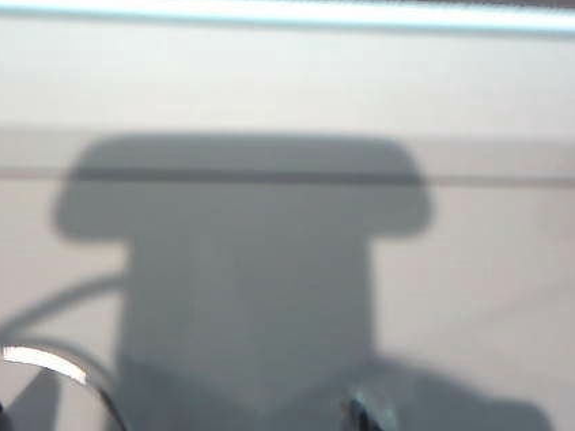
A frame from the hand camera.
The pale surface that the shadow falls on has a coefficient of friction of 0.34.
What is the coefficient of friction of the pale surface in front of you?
The pale surface has a coefficient of friction of 0.34.
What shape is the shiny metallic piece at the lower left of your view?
It is a thin, curved arc.
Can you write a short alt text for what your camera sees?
A blurry, broad grey shadow falls across a pale surface, with a bright strip along the top and a shiny curved piece at the lower left.
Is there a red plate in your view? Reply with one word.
No
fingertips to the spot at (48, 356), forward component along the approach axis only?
3.1 cm
